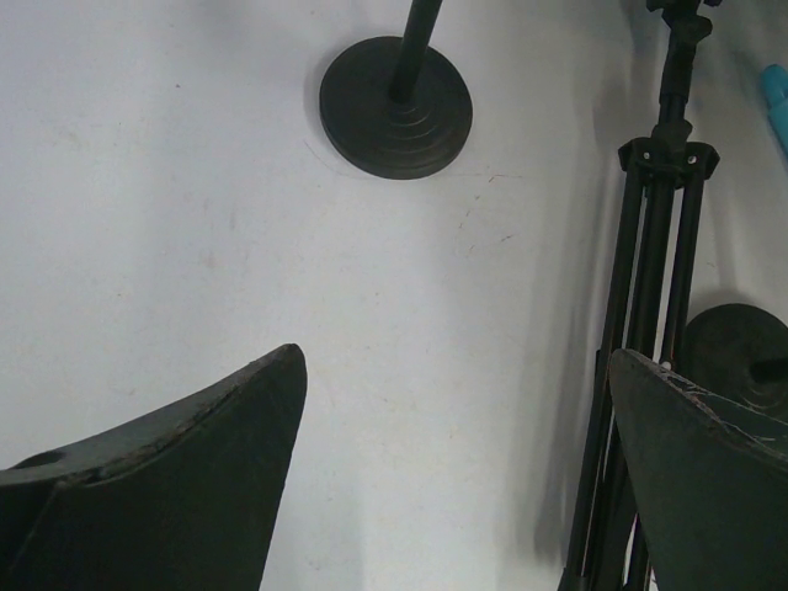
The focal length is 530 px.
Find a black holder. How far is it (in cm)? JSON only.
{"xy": [394, 92], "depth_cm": 37.0}
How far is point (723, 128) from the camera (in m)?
0.46
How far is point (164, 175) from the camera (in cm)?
34.8
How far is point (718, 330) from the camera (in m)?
0.41
